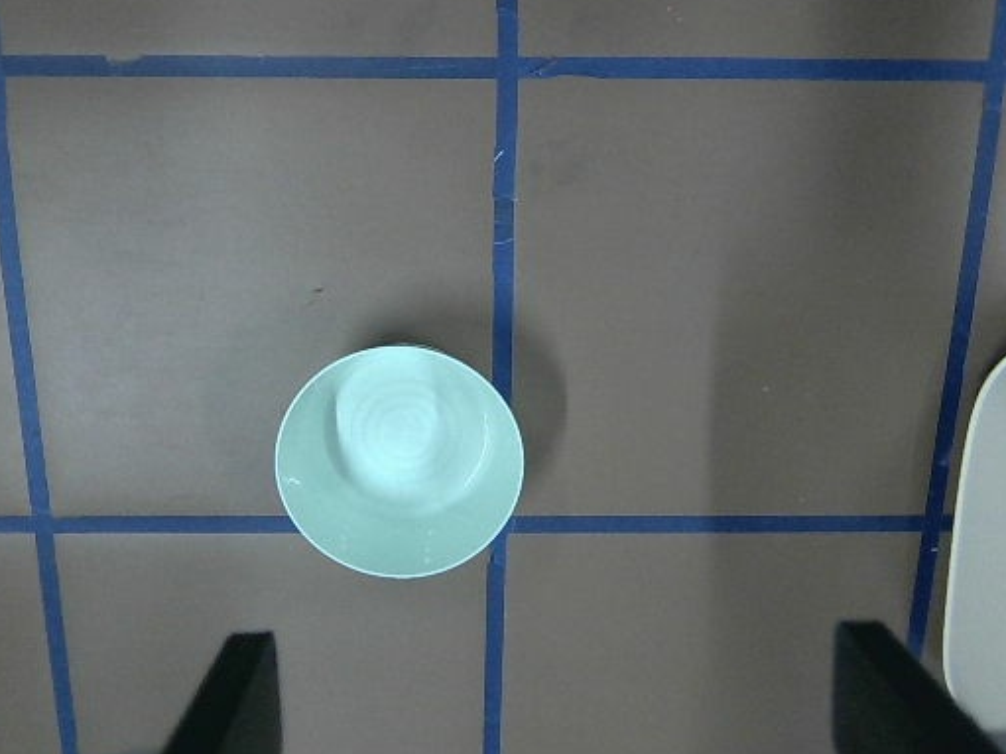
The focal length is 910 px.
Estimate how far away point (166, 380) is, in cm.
46.9
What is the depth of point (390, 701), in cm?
51.9
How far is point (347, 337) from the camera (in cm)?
46.5
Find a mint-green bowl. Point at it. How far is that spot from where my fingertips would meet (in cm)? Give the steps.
Where the fingertips would meet: at (551, 653), depth ≈ 16.0 cm
Mint-green bowl: at (396, 439), depth ≈ 47.8 cm
Ahead = object depth − fingertip depth = 47.8 − 16.0 = 31.8 cm
Right of the fingertips ≈ -6.0 cm
Down from the fingertips ≈ 0.8 cm
Straight-line distance = √(ahead² + right² + down²) = √(31.8² + (-6.0)² + 0.8²) = 32.4 cm
